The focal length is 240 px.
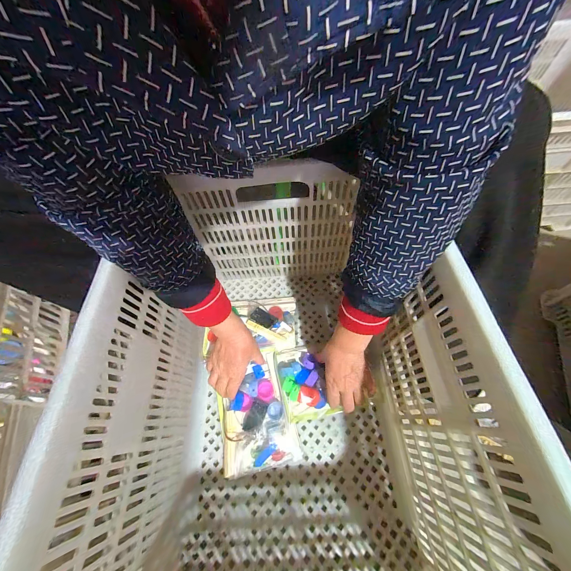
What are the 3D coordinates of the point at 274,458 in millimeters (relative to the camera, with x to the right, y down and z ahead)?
(-19, 304, 424)

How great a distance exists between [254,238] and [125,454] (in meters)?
0.387

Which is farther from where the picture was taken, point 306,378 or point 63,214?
point 306,378

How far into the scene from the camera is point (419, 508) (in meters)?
0.372

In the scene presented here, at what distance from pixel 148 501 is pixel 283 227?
1.520 feet

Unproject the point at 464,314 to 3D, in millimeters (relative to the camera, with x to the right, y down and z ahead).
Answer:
(187, 31, 252)

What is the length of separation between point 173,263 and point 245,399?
31.0 cm

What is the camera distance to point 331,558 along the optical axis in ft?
1.224

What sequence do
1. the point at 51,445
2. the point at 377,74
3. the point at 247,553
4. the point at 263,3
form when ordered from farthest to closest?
1. the point at 247,553
2. the point at 51,445
3. the point at 377,74
4. the point at 263,3

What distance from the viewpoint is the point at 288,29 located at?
0.386 feet

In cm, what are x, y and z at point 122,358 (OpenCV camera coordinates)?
(-19.8, 8.8, 29.2)

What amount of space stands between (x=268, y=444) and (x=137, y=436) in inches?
8.81

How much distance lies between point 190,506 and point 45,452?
1.029 feet

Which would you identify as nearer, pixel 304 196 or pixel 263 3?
pixel 263 3

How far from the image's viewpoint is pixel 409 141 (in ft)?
0.641

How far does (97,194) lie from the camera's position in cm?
21.4

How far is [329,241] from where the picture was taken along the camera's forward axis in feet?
1.695

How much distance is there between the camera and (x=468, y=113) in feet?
0.560

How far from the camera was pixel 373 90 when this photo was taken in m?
0.162

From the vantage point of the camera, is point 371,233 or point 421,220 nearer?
point 421,220

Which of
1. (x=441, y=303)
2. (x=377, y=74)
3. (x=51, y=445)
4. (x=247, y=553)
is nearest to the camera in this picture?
(x=377, y=74)

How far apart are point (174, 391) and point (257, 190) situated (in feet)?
1.173

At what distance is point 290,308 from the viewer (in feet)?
1.863
